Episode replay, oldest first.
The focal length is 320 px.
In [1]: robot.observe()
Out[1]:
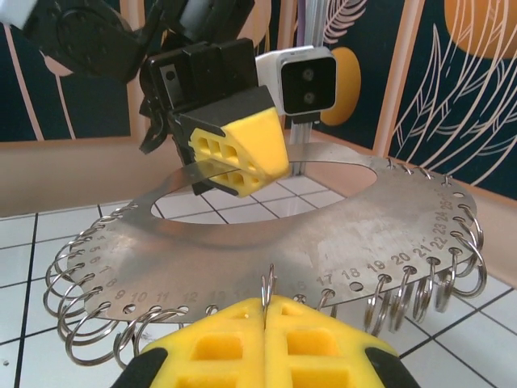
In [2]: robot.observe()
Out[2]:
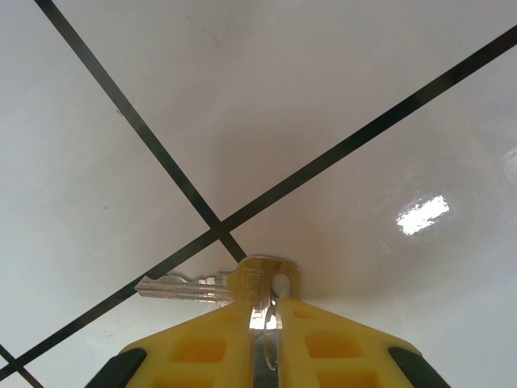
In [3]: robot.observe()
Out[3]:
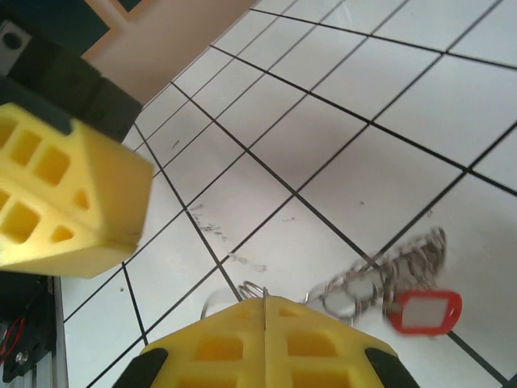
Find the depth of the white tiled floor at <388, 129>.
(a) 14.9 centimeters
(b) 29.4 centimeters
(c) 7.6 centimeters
(b) 29.4 centimeters
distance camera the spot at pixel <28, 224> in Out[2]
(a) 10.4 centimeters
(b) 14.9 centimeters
(a) 10.4 centimeters
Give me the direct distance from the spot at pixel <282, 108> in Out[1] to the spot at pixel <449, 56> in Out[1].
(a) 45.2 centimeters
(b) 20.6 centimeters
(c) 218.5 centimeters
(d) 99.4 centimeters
(a) 45.2 centimeters
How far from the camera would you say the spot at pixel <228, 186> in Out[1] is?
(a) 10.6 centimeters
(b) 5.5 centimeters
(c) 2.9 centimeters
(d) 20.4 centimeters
(d) 20.4 centimeters
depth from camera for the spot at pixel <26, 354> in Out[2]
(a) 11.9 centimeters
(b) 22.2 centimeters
(a) 11.9 centimeters
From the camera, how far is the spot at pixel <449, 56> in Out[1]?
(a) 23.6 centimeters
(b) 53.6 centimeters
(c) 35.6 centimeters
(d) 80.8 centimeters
(b) 53.6 centimeters
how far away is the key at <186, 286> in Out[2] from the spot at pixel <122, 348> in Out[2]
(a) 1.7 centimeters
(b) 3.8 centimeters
(b) 3.8 centimeters
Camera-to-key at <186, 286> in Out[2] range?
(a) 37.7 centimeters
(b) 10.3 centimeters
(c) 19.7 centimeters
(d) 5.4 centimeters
(b) 10.3 centimeters
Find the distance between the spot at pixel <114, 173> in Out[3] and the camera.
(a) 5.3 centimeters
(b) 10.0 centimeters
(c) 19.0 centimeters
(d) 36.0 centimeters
(b) 10.0 centimeters
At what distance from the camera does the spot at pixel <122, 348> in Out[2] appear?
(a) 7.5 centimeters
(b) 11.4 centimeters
(b) 11.4 centimeters
